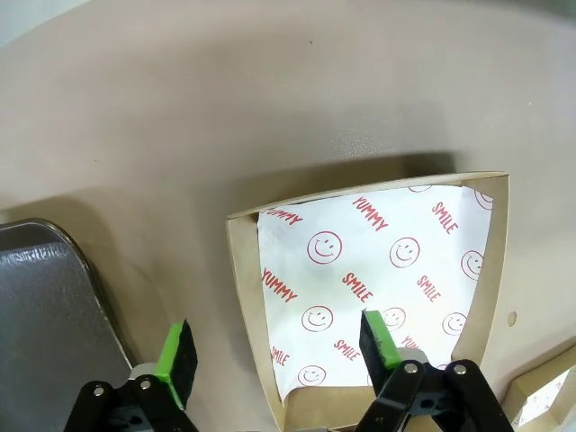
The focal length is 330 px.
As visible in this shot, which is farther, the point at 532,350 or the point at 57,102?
the point at 532,350

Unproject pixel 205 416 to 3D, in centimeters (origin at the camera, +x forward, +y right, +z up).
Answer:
(20.5, -5.6, -14.1)

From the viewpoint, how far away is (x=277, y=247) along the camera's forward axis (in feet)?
0.55

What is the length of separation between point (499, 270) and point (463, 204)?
1.66 inches

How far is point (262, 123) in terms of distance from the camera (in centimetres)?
14.9

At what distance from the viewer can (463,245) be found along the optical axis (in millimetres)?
166

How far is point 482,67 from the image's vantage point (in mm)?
146

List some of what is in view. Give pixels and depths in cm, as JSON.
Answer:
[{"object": "empty box", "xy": [378, 261], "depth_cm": 17.3}]

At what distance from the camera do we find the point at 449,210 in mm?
164

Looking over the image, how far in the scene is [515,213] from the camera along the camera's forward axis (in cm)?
17.5

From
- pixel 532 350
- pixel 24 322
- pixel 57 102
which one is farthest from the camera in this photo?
pixel 532 350

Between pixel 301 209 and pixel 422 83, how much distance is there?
9.2 cm

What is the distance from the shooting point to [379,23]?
0.451 ft

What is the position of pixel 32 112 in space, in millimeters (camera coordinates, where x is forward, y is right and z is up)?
(135, -136, 60)

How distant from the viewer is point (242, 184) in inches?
6.21

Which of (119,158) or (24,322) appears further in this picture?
(24,322)

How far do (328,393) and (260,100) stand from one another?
0.18 m

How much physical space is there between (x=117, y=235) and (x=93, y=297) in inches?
1.72
